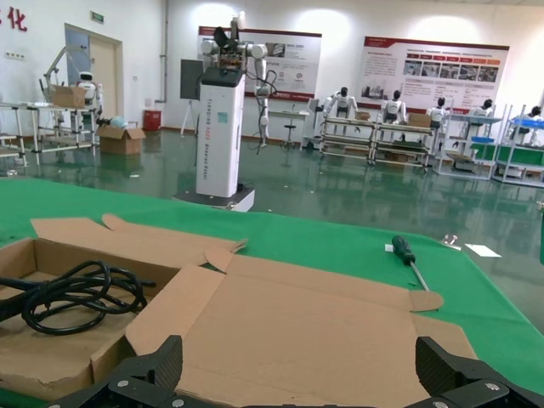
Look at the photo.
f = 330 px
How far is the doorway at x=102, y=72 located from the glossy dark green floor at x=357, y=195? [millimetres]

4839

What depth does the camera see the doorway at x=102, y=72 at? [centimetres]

573.0

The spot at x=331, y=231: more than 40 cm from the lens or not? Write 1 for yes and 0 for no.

1

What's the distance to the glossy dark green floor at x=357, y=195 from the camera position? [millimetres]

4126

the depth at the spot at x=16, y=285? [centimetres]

37.5

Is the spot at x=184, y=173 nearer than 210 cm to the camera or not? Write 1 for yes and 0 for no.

0

